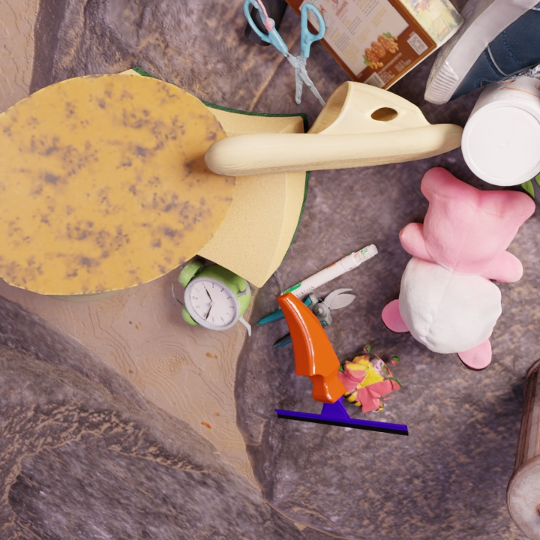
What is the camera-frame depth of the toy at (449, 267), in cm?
75.7
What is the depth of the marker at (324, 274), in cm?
84.9
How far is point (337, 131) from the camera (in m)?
0.640
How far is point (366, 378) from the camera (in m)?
0.869
